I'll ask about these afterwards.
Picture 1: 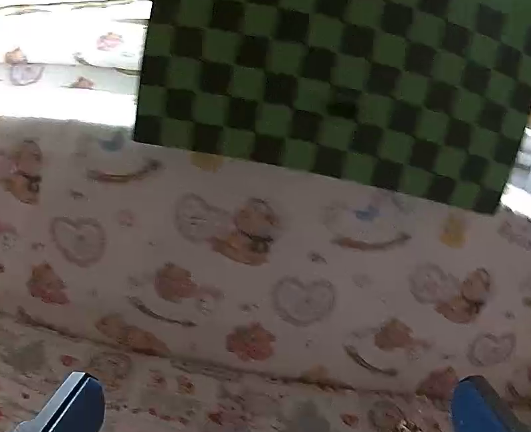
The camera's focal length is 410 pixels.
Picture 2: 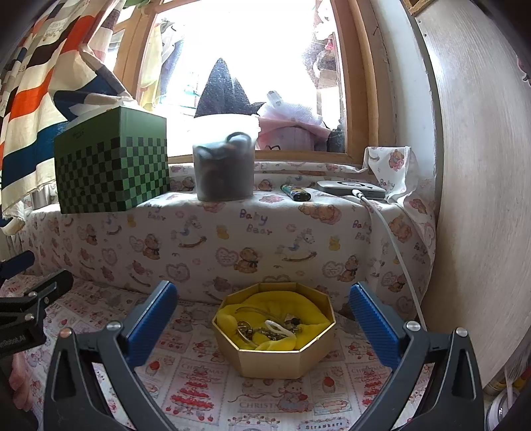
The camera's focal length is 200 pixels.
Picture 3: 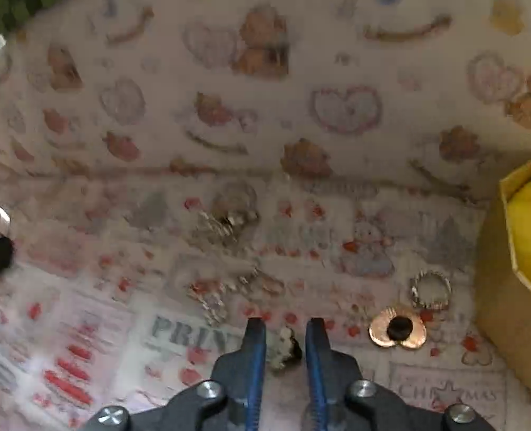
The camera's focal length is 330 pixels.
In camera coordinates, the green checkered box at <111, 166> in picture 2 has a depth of 0.186 m.
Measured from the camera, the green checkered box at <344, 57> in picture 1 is 0.151 m away.
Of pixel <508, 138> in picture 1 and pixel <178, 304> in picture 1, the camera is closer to pixel <508, 138> in picture 1.
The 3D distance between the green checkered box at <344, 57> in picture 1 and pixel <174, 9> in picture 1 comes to 0.069 m.
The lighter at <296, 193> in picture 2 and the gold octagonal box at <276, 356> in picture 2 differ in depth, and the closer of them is the gold octagonal box.
